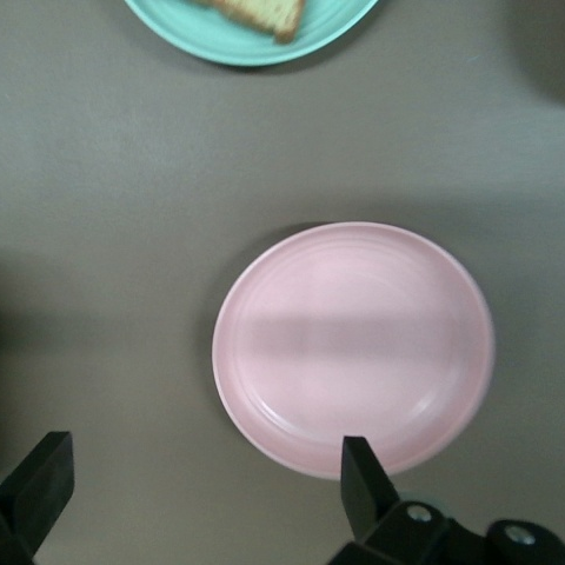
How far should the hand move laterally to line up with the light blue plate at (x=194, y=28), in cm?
left: 1.7 cm
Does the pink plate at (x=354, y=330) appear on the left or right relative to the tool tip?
right
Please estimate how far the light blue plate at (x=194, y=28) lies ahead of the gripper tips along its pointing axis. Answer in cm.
~15.0 cm
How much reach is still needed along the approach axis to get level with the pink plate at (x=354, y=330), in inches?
~7.3 in
